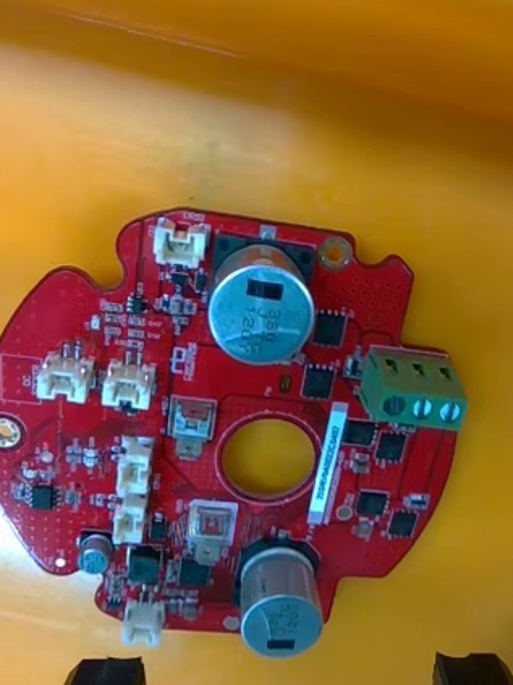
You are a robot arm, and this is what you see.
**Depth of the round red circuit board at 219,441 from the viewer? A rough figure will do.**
12 centimeters

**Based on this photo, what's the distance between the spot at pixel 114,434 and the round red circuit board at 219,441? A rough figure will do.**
2 centimeters

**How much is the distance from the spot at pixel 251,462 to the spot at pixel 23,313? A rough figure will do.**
5 centimeters

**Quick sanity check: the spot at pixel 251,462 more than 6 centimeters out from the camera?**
Yep

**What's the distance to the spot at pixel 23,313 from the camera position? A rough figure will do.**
12 centimeters

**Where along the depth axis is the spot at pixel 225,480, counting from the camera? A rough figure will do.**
13 centimeters

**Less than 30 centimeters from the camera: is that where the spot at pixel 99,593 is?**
Yep

